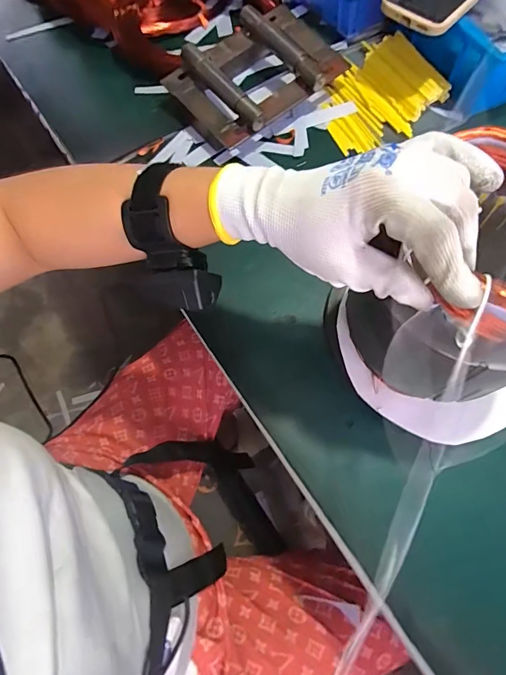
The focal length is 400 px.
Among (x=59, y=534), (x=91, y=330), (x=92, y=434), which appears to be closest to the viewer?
(x=59, y=534)

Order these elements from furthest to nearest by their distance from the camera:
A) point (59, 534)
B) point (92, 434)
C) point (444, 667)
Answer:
point (92, 434) > point (444, 667) > point (59, 534)

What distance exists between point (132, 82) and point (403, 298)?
0.51m

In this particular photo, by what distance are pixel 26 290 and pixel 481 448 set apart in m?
1.44

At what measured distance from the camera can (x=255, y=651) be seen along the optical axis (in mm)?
470

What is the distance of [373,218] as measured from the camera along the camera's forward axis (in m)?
0.20

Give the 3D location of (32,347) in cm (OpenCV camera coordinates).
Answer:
(-67.9, 2.8, 127.7)

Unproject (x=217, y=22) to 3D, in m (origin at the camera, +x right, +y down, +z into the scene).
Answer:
(-0.051, -0.461, 0.573)

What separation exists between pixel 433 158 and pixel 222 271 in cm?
23.8

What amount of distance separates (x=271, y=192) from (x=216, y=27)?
493 millimetres

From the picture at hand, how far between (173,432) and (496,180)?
49.5 cm

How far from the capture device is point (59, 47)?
1.963 feet

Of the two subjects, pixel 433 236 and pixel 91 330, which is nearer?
pixel 433 236

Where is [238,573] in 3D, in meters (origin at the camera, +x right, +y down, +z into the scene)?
(-0.018, 0.303, 0.534)

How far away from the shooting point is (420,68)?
492 mm

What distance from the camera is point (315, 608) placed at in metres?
0.50

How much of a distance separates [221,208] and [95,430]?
16.72 inches

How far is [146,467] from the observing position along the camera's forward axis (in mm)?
551

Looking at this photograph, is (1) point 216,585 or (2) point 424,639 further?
(1) point 216,585

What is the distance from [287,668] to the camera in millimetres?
460

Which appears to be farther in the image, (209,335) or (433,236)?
(209,335)

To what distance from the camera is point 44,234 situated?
30.3 centimetres

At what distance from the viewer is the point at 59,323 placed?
1.31 m
